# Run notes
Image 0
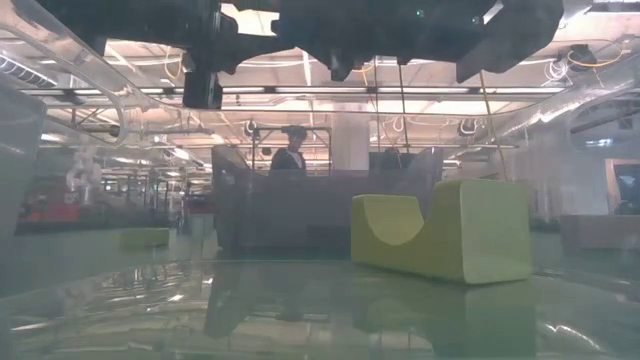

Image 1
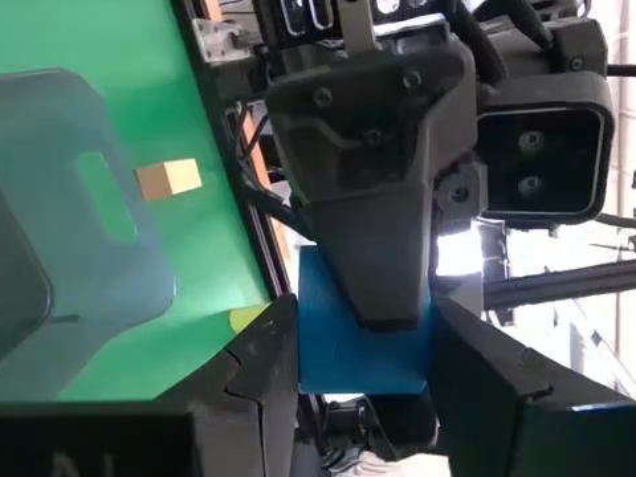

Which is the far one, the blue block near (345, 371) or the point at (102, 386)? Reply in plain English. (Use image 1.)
Farther: the point at (102, 386)
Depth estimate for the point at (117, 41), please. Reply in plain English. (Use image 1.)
About 383 mm from the camera.
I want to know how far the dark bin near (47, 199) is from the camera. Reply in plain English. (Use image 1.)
It's roughly 245 mm from the lens.
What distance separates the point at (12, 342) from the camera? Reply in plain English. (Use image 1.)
Around 235 mm.
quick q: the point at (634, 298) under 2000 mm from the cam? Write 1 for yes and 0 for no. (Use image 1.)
0
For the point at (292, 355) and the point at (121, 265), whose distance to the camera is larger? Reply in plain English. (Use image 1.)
The point at (121, 265) is further away.
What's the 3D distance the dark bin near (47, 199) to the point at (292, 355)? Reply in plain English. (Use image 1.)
Roughly 224 mm in a straight line.
